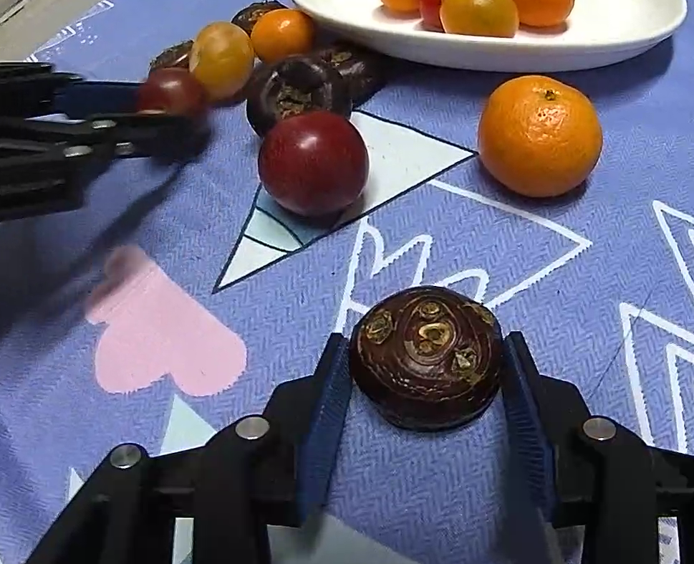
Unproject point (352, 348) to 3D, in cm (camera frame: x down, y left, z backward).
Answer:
(1.8, -0.1, -11.7)

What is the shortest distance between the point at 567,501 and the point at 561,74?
7.75 inches

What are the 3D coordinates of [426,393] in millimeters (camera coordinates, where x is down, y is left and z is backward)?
(27, -19, -104)

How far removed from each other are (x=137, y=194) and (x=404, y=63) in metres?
0.147

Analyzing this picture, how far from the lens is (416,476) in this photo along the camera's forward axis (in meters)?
0.109

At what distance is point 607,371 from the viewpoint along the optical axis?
11.1 cm

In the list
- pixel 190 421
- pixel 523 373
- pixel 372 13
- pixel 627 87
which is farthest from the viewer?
pixel 372 13

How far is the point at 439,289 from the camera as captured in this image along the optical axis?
0.383 feet

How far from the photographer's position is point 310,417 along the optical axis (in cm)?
9.0

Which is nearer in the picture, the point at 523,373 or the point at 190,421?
the point at 523,373

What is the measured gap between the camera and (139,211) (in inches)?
7.20

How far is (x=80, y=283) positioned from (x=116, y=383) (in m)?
0.055

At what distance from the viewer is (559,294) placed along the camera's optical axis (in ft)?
0.421

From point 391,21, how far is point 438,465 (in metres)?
0.227

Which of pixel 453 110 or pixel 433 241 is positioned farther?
pixel 453 110

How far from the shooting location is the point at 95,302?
15.9 cm

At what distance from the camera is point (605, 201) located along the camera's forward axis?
141 millimetres

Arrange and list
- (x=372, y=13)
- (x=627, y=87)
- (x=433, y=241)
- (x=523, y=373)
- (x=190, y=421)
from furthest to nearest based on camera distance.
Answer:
(x=372, y=13)
(x=627, y=87)
(x=433, y=241)
(x=190, y=421)
(x=523, y=373)

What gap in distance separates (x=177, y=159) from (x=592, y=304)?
0.188 m

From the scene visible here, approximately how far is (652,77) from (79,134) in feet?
0.864

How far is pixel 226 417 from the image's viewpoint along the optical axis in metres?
0.127

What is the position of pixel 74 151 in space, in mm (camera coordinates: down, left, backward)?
(-37, 89, -116)
